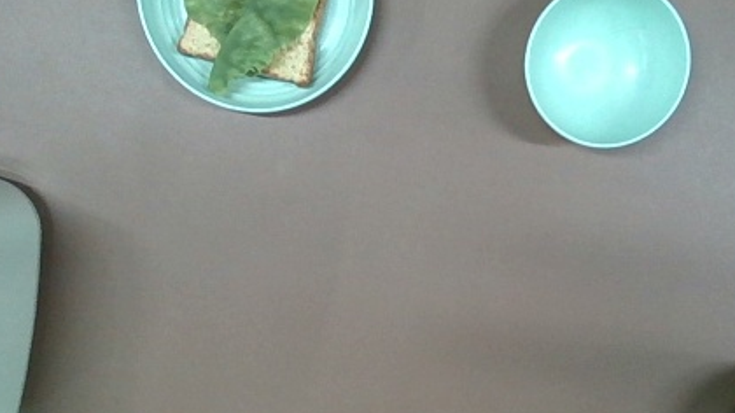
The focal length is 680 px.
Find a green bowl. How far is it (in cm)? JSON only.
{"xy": [609, 56], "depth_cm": 58.7}
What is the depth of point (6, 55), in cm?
59.6
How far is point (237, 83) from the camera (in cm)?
58.6
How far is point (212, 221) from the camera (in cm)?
62.3
